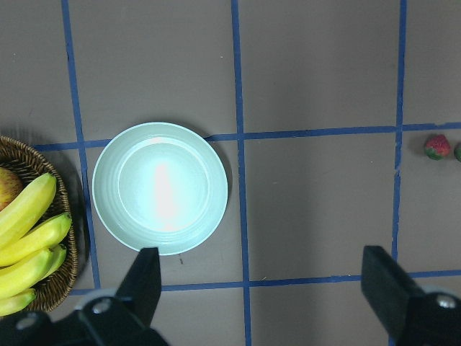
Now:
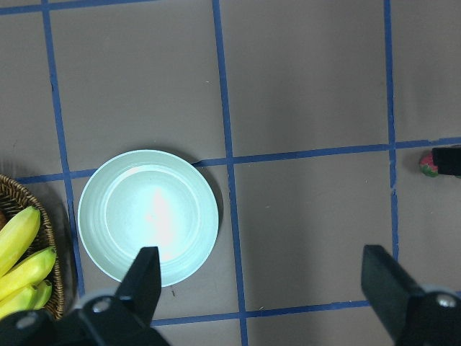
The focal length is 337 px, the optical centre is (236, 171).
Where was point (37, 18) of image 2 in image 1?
out of view
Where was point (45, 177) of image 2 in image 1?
[60, 145]
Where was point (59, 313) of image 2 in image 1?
[73, 275]
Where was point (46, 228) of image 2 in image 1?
[61, 194]
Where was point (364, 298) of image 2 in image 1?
[362, 273]
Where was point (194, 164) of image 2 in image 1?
[206, 138]
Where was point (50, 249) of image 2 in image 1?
[65, 215]
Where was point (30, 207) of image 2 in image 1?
[47, 173]
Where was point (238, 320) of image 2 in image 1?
[241, 288]
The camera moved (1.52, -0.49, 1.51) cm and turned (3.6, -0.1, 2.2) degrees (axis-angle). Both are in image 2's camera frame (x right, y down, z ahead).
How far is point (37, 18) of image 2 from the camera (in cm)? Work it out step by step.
Same point in image 1: out of view, so can't triangulate
Depth ≈ 46.7 cm
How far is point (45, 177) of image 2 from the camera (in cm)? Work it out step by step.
Same point in image 1: (60, 145)
Lens distortion: small
Corrected for the turn = (60, 145) rotated by (-3.6, 0.1, -2.2) degrees = (61, 173)
Shift in x = 61 - 45 = 16 px
Pixels from centre = 61 - 236 = -175 px
Depth = (focal length · move right - pixels from centre · move ahead) / shift = (337 · 1.52 - (-175) · 1.51) / 16 = (512.24 - (-264.25)) / 16 = 776.49 / 16 = 48.5 cm
